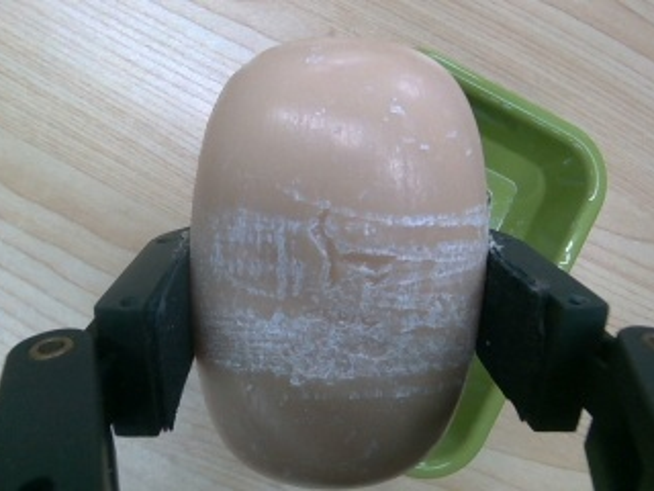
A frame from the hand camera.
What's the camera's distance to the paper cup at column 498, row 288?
not in the image
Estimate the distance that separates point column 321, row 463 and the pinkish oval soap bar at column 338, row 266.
3.5 centimetres
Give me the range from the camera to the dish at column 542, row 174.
16.9 centimetres
